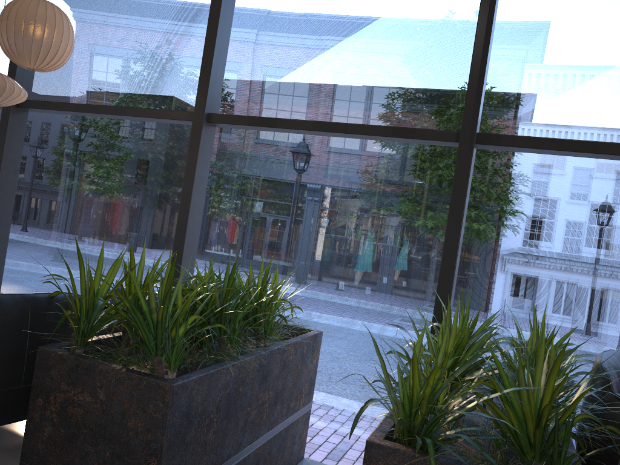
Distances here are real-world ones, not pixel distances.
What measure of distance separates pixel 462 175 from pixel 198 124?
6.77 feet

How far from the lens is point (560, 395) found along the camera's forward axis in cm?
249

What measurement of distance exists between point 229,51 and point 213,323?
8.63 feet

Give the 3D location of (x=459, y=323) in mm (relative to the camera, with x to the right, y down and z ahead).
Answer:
(862, 524, 3089)

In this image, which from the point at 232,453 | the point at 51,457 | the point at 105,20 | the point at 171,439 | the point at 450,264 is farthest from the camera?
the point at 105,20

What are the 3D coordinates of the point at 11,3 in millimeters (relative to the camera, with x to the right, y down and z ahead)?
(-1940, -1488, 3486)

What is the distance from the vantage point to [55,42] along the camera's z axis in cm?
353

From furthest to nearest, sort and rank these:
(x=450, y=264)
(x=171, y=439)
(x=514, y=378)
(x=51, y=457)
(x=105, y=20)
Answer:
1. (x=105, y=20)
2. (x=450, y=264)
3. (x=514, y=378)
4. (x=51, y=457)
5. (x=171, y=439)

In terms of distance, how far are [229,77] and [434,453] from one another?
3517mm

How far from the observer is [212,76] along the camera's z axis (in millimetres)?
4253

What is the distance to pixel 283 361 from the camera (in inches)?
124

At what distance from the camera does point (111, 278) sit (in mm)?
2464

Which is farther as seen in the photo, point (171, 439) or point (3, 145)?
point (3, 145)

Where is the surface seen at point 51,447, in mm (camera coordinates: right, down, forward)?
(-1089, 908, 2265)

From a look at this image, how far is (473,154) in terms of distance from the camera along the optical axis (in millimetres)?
3517

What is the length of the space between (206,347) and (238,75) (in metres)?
2.44

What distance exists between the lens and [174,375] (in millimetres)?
2192

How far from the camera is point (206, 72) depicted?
4.24 metres

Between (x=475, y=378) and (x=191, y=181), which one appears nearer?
(x=475, y=378)

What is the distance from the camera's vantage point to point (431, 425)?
1818 mm

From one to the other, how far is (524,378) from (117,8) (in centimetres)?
460

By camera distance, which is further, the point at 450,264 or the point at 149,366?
the point at 450,264

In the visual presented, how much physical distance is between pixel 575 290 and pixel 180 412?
2590 millimetres
